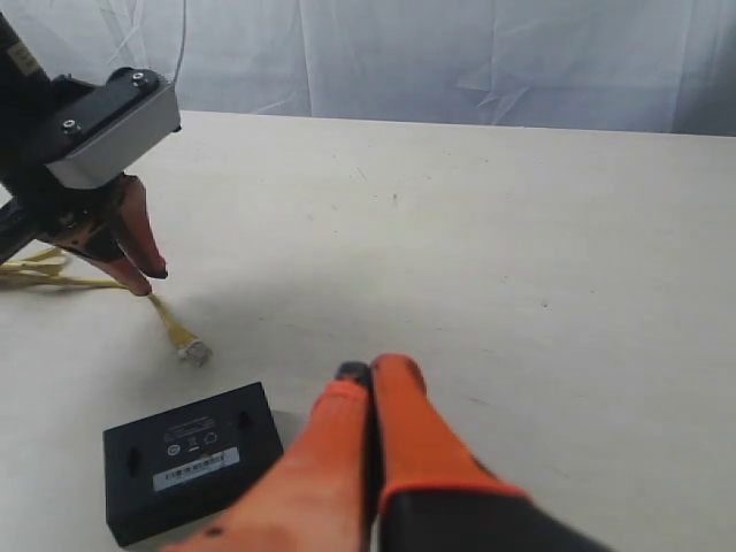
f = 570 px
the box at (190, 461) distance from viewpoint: 280 millimeters
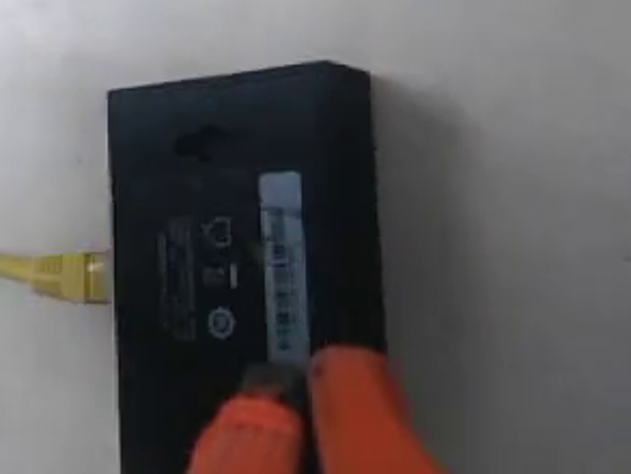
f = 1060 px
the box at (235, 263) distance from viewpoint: 214 millimeters
